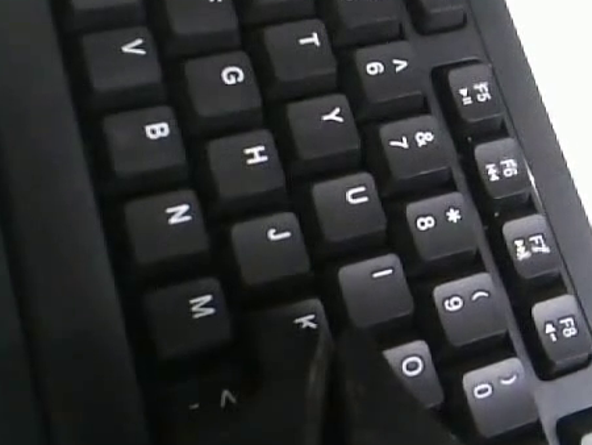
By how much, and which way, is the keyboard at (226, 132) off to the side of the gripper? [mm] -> It's 22 mm to the left.
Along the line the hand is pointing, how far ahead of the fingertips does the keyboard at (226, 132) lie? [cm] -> Around 3.9 cm to go.
